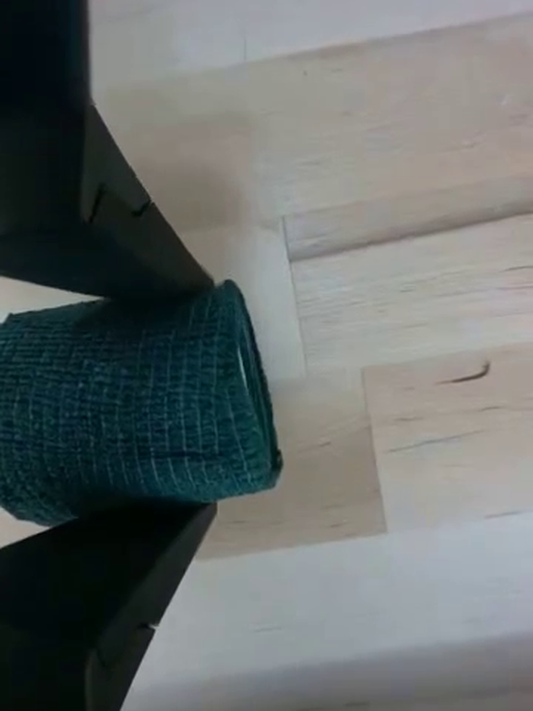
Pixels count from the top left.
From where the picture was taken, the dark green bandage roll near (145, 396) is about 8.8 cm away.
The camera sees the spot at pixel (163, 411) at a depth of 8.7 cm.
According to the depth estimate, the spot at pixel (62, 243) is 6.4 cm from the camera.
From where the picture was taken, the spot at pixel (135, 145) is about 13.3 cm away.
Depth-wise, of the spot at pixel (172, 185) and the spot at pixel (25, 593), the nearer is the spot at pixel (25, 593).
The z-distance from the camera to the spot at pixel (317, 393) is 12.7 cm.
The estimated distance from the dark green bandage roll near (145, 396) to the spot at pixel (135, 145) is 8.1 cm.
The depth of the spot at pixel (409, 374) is 12.6 cm.
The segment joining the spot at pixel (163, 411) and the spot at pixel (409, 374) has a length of 6.8 cm.
